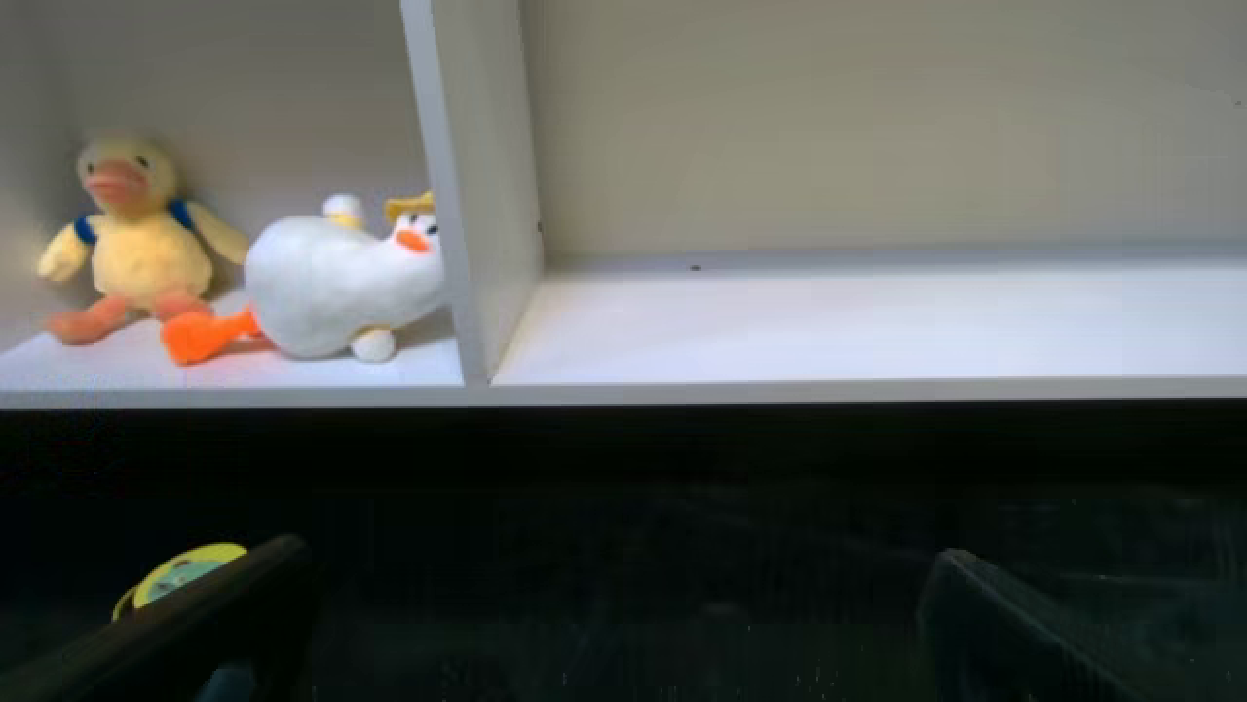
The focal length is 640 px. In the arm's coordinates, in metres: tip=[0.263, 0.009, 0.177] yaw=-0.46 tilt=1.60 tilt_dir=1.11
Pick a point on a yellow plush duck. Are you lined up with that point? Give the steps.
Yellow plush duck: pixel (129, 233)
Spot straight below the gripper: below the picture
Offset right in the picture ~ -0.317 m
Offset up in the picture ~ 0.306 m
Picture right, in the arm's axes = (cos(yaw), sin(yaw)) = (cos(-0.46), sin(-0.46)) = (0.896, -0.444)
Picture up, in the arm's axes = (-sin(yaw), cos(yaw)) = (0.444, 0.896)
Move = offset right * picture right + offset up * picture up = -0.317 * (0.896, -0.444) + 0.306 * (0.444, 0.896) = (-0.148, 0.415) m
New position = tip + move = (0.263, 0.009) + (-0.148, 0.415) = (0.115, 0.424) m
Length of the move = sqrt((-0.148)**2 + 0.415**2) = 0.441 m
Lined up (within 0.02 m)? 0.441 >= 0.02, so no
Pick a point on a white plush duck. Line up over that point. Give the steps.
White plush duck: pixel (341, 283)
Spot straight below the gripper: below the picture
Offset right in the picture ~ -0.148 m
Offset up in the picture ~ 0.224 m
Picture right, in the arm's axes = (cos(yaw), sin(yaw)) = (cos(-0.46), sin(-0.46)) = (0.896, -0.444)
Picture up, in the arm's axes = (-sin(yaw), cos(yaw)) = (0.444, 0.896)
Move = offset right * picture right + offset up * picture up = -0.148 * (0.896, -0.444) + 0.224 * (0.444, 0.896) = (-0.033, 0.266) m
New position = tip + move = (0.263, 0.009) + (-0.033, 0.266) = (0.230, 0.275) m
Length of the move = sqrt((-0.033)**2 + 0.266**2) = 0.268 m
Already lined up (within 0.02 m)? 0.268 >= 0.02, so no
